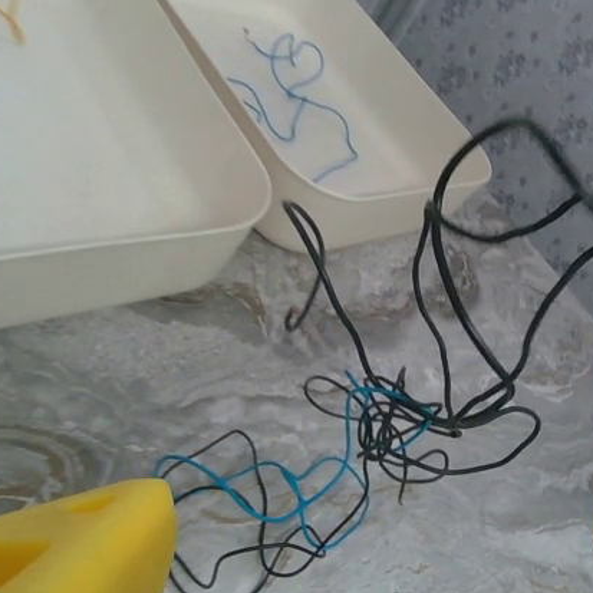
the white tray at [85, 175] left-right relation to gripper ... left
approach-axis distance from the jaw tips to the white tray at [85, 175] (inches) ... 12
